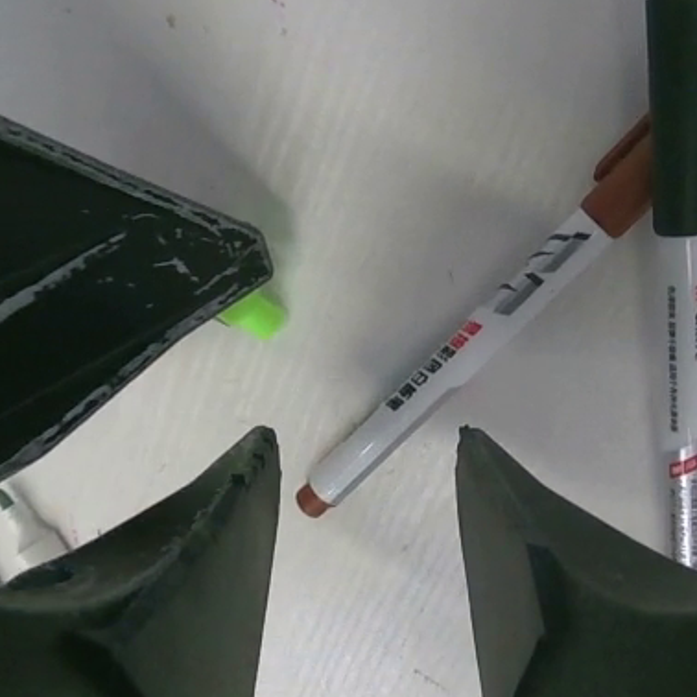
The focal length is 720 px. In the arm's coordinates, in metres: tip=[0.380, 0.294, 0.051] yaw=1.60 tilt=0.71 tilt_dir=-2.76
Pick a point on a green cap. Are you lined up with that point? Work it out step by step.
Green cap: pixel (259, 316)
Spot straight below the gripper: (397, 412)
Gap right in the picture ≈ -0.035 m
Gap up in the picture ≈ 0.021 m
Picture right, in the arm's axes = (cos(yaw), sin(yaw)) = (cos(1.60), sin(1.60)) = (-0.029, 1.000)
Picture up, in the arm's axes = (-sin(yaw), cos(yaw)) = (-1.000, -0.029)
Move = gap right × picture right + gap up × picture up = -0.035 × (-0.029, 1.000) + 0.021 × (-1.000, -0.029) = (-0.020, -0.036) m
Target = tip + move = (0.380, 0.294) + (-0.020, -0.036) = (0.360, 0.258) m
Distance to move = √((-0.020)² + (-0.036)²) = 0.041 m
Lined up (within 0.02 m)? 0.041 ≥ 0.02, so no
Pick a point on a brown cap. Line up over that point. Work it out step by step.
Brown cap: pixel (616, 205)
Spot straight below the gripper: (397, 412)
Gap right in the picture ≈ 0.046 m
Gap up in the picture ≈ 0.049 m
Picture right, in the arm's axes = (cos(yaw), sin(yaw)) = (cos(1.60), sin(1.60)) = (-0.029, 1.000)
Picture up, in the arm's axes = (-sin(yaw), cos(yaw)) = (-1.000, -0.029)
Move = gap right × picture right + gap up × picture up = 0.046 × (-0.029, 1.000) + 0.049 × (-1.000, -0.029) = (-0.050, 0.045) m
Target = tip + move = (0.380, 0.294) + (-0.050, 0.045) = (0.330, 0.339) m
Distance to move = √((-0.050)² + 0.045²) = 0.067 m
Lined up already (within 0.02 m)? 0.067 ≥ 0.02, so no
